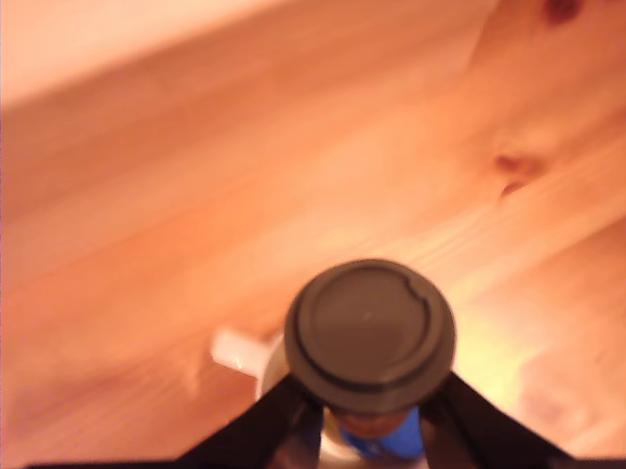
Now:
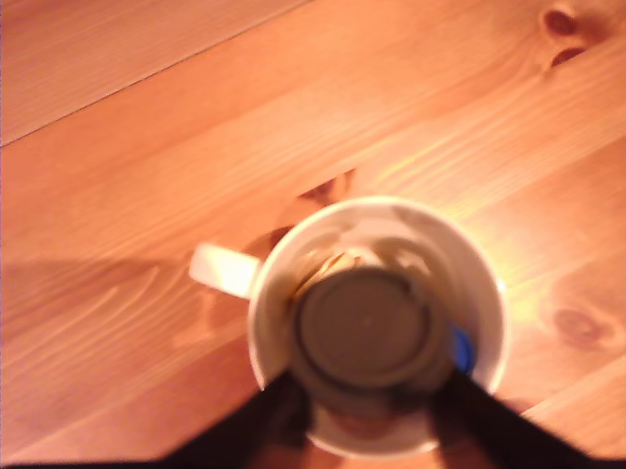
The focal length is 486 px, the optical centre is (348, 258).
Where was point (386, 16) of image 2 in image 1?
[371, 161]
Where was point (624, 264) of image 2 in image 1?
[575, 352]
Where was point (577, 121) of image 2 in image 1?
[526, 237]
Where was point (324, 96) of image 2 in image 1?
[324, 220]
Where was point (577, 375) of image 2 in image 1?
hidden
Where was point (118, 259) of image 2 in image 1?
[154, 352]
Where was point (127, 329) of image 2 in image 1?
[157, 411]
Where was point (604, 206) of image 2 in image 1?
[554, 304]
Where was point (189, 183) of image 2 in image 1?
[215, 288]
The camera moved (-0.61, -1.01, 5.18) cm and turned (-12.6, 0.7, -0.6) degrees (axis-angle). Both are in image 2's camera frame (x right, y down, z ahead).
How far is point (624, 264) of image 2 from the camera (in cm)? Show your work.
Same point in image 1: (575, 352)
Lens distortion: small
Corrected for the turn = (575, 352) rotated by (12.6, -0.7, 0.6) degrees = (563, 246)
Shift in x = 563 − 624 = -61 px
Pixels from centre = 563 − 348 = 215 px
Depth = (focal length × move right − pixels from centre × move ahead) / shift = (486 × (-0.61) − 215 × 5.18) / (-61) = (-296.46 − 1113.7) / (-61) = -1410.16 / (-61) = 23.1 cm
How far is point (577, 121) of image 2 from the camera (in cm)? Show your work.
Same point in image 1: (526, 237)
Lens distortion: small
Corrected for the turn = (526, 237) rotated by (12.6, -0.7, 0.6) degrees = (526, 129)
Shift in x = 526 − 577 = -51 px
Pixels from centre = 526 − 348 = 178 px
Depth = (focal length × move right − pixels from centre × move ahead) / shift = (486 × (-0.61) − 178 × 5.18) / (-51) = (-296.46 − 922.04) / (-51) = -1218.5 / (-51) = 23.9 cm
